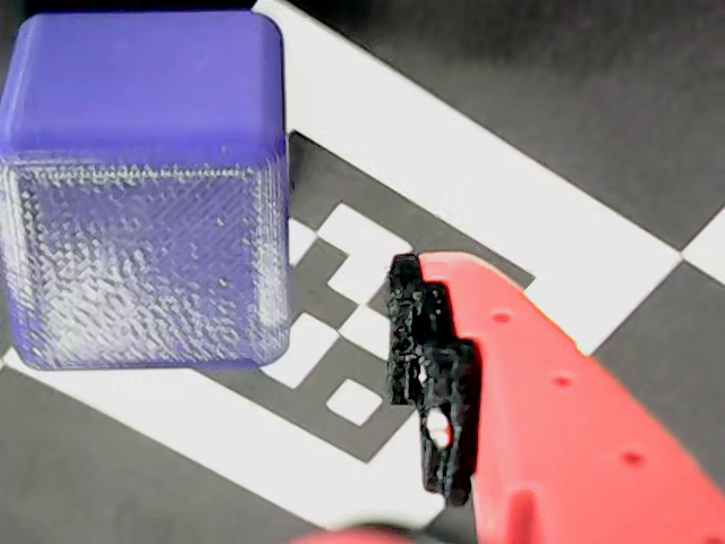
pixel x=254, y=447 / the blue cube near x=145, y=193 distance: 4.0cm.
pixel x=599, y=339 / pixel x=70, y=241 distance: 5.7cm.
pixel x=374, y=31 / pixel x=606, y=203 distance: 3.0cm.
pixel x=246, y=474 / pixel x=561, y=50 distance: 6.1cm.
